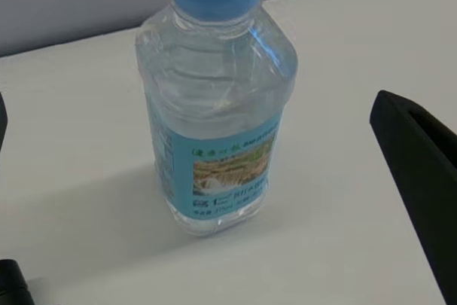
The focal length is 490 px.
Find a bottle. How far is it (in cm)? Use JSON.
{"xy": [213, 46], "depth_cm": 17.2}
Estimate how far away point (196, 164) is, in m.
0.213
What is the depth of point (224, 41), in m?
0.171
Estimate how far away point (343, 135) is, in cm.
32.0
